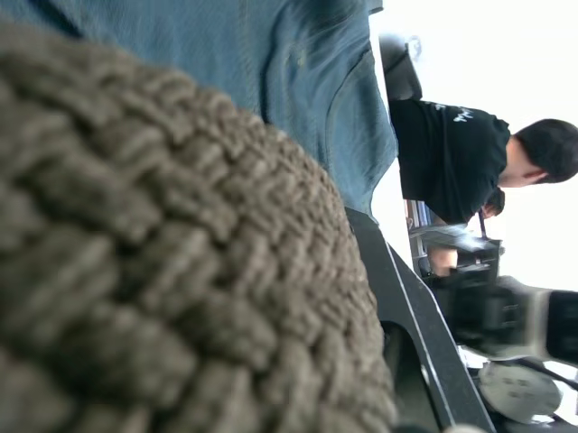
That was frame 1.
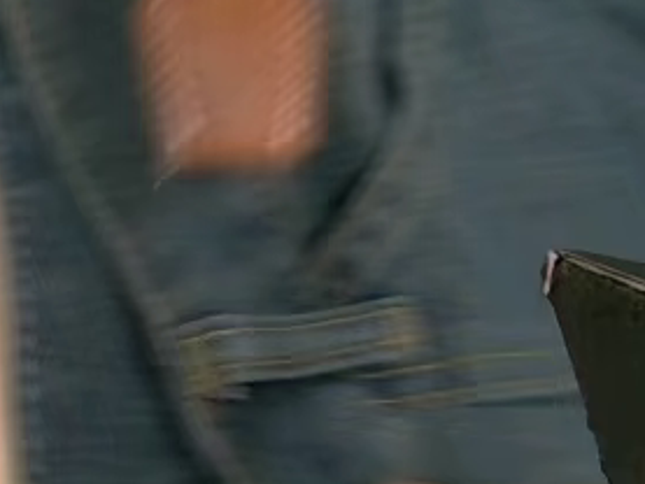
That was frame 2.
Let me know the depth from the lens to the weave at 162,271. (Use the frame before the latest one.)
4.2 cm
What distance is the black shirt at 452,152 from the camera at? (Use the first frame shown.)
95.2 cm
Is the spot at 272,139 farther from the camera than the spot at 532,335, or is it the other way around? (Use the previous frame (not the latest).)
The spot at 532,335
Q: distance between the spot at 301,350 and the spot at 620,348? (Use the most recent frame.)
8.9 cm
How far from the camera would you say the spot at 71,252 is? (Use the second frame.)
16.4 cm
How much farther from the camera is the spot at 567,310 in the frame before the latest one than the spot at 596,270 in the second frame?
12.3 cm
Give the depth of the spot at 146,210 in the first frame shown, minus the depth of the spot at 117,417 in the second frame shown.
-10.7 cm
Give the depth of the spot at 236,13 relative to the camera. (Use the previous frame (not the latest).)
20.9 cm
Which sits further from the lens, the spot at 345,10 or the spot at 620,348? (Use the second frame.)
The spot at 345,10
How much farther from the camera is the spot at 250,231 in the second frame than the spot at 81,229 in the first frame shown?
14.6 cm
